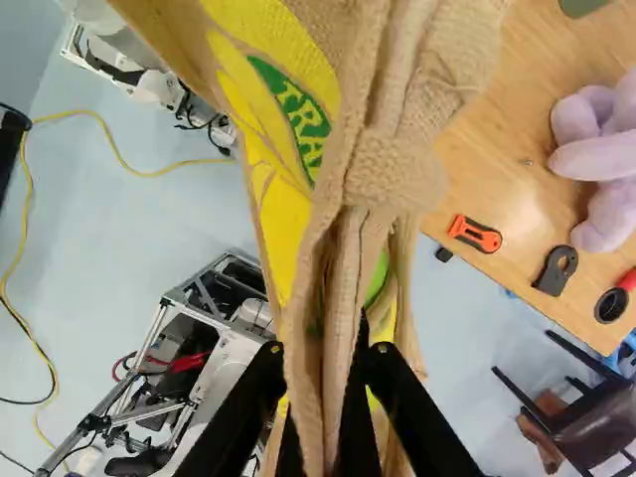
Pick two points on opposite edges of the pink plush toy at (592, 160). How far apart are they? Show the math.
Real size ≈ 30.0 cm
Opposite edges: (592, 85), (592, 251)
Apparent size = 251 − 85 = 166 px
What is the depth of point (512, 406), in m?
1.535
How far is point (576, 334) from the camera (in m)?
0.545
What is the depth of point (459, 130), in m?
0.421
